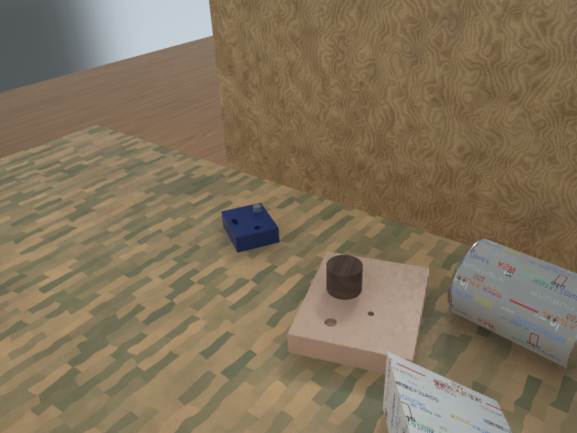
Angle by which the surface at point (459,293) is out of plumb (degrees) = 9
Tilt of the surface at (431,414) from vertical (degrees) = 56
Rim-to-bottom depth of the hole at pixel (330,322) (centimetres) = 0.4
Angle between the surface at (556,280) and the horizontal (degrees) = 11
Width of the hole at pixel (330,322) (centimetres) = 1.1
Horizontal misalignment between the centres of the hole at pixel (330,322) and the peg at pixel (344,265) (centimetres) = 4.9
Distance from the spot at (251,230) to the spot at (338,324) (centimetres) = 18.3
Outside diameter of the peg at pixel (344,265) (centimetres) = 3.4
